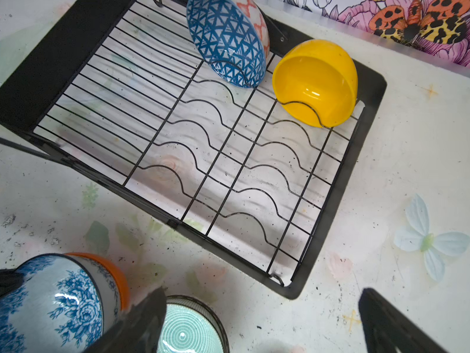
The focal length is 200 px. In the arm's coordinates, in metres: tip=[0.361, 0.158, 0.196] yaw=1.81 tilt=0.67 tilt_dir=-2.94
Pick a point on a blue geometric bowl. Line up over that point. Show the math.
Blue geometric bowl: at (226, 41)
Going straight down, the gripper lands at: (257, 254)
Error right in the image ≈ -0.045 m
Error up in the image ≈ 0.289 m
Image right, in the arm's axes = (cos(yaw), sin(yaw)) = (cos(1.81), sin(1.81)) = (-0.237, 0.972)
Image up, in the arm's axes = (-sin(yaw), cos(yaw)) = (-0.972, -0.237)
Move = error right × image right + error up × image up = -0.045 × (-0.237, 0.972) + 0.289 × (-0.972, -0.237) = (-0.270, -0.112) m
Goal = tip + move = (0.361, 0.158) + (-0.270, -0.112) = (0.091, 0.046) m
Distance to move = √((-0.270)² + (-0.112)²) = 0.292 m
Lined up before the move (within 0.02 m)? 0.292 ≥ 0.02, so no
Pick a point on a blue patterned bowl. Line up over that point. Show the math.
Blue patterned bowl: at (48, 316)
Going straight down, the gripper lands at: (257, 254)
Error right in the image ≈ -0.235 m
Error up in the image ≈ -0.055 m
Image right, in the arm's axes = (cos(yaw), sin(yaw)) = (cos(1.81), sin(1.81)) = (-0.237, 0.972)
Image up, in the arm's axes = (-sin(yaw), cos(yaw)) = (-0.972, -0.237)
Move = error right × image right + error up × image up = -0.235 × (-0.237, 0.972) + (-0.055) × (-0.972, -0.237) = (0.109, -0.215) m
Goal = tip + move = (0.361, 0.158) + (0.109, -0.215) = (0.470, -0.057) m
Distance to move = √(0.109² + (-0.215)²) = 0.241 m
Lined up before the move (within 0.02 m)? 0.241 ≥ 0.02, so no
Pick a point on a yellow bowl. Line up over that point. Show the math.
Yellow bowl: at (315, 74)
Going straight down, the gripper lands at: (257, 254)
Error right in the image ≈ 0.077 m
Error up in the image ≈ 0.220 m
Image right, in the arm's axes = (cos(yaw), sin(yaw)) = (cos(1.81), sin(1.81)) = (-0.237, 0.972)
Image up, in the arm's axes = (-sin(yaw), cos(yaw)) = (-0.972, -0.237)
Move = error right × image right + error up × image up = 0.077 × (-0.237, 0.972) + 0.220 × (-0.972, -0.237) = (-0.232, 0.023) m
Goal = tip + move = (0.361, 0.158) + (-0.232, 0.023) = (0.129, 0.181) m
Distance to move = √((-0.232)² + 0.023²) = 0.233 m
Lined up before the move (within 0.02 m)? 0.233 ≥ 0.02, so no
